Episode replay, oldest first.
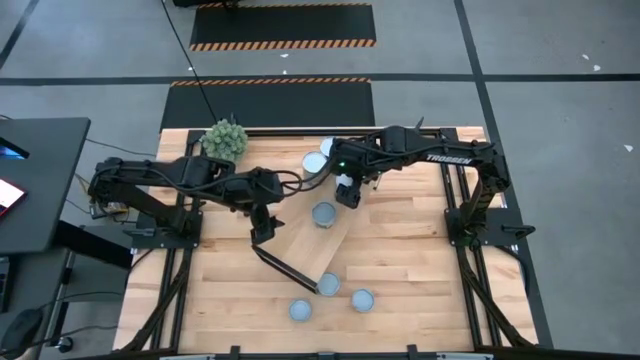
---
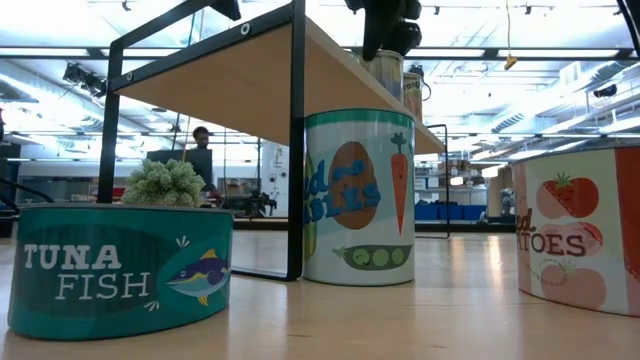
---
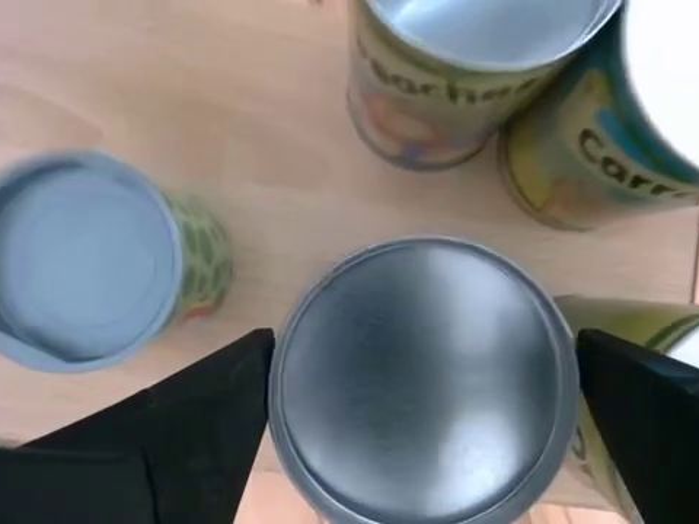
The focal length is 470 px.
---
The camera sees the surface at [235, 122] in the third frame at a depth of 0.21 m.
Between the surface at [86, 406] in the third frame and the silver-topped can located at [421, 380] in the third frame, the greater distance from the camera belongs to the surface at [86, 406] in the third frame.
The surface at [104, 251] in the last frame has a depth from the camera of 0.15 m.
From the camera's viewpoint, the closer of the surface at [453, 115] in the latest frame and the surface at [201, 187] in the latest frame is the surface at [453, 115] in the latest frame.
